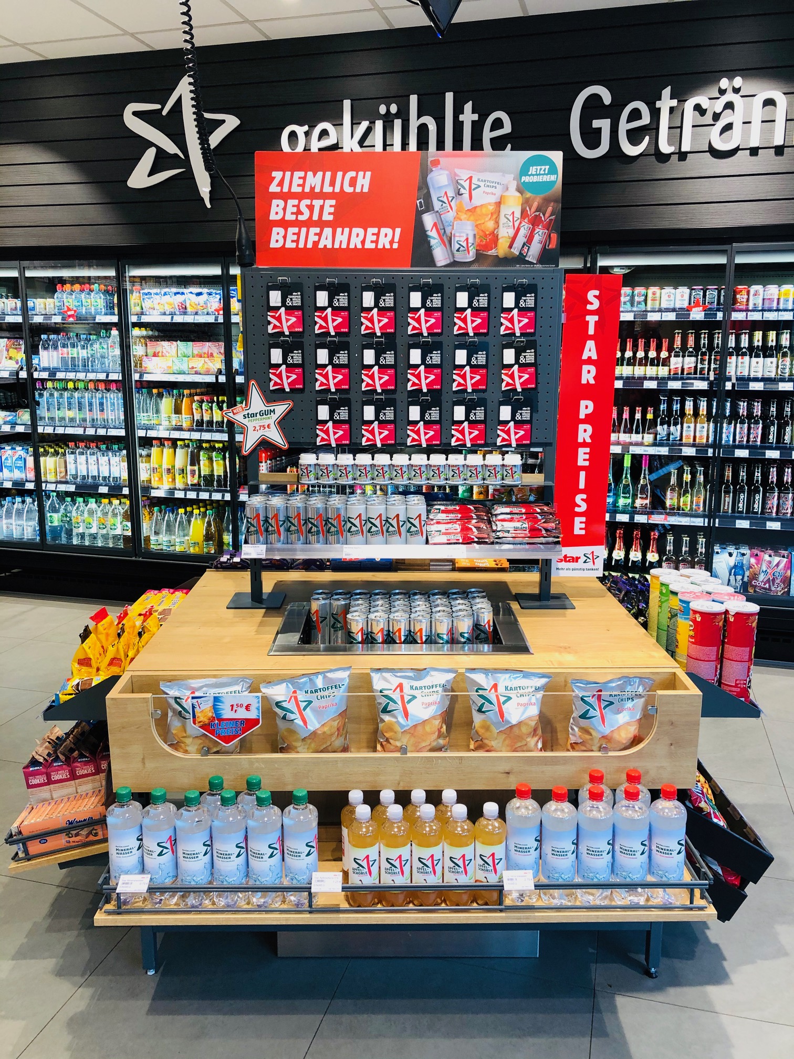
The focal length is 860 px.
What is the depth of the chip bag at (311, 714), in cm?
190.6
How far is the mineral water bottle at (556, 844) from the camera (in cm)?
177.4
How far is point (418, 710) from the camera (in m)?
1.871
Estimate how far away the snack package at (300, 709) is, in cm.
190.6
